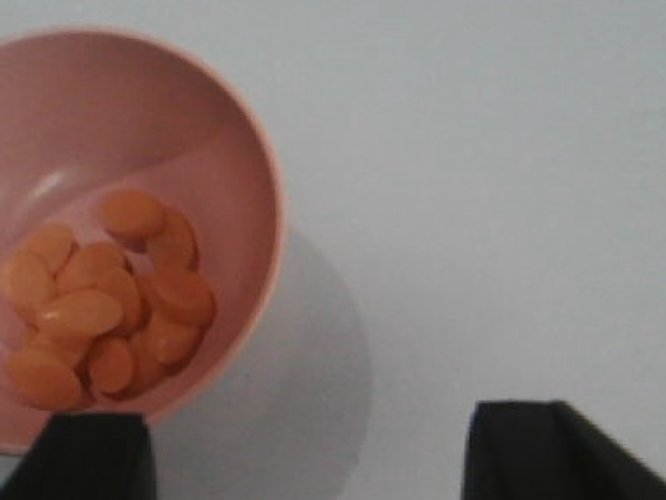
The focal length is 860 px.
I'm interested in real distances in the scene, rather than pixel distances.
Point <510, 202> lies at a distance from point <242, 432> of about 128 millimeters.
From the viewpoint of this photo, point <307, 251> is 315 millimeters away.
A string stretched from point <321, 448> to point <414, 499> would measure 35 millimeters.
The image puts point <510, 202> at a depth of 320 millimeters.
From the look of it, point <242, 432> is 295 millimeters from the camera.
The camera is separated from point <414, 499> by 288 millimeters.
The camera's distance to point <218, 199> comes out to 305 millimeters.
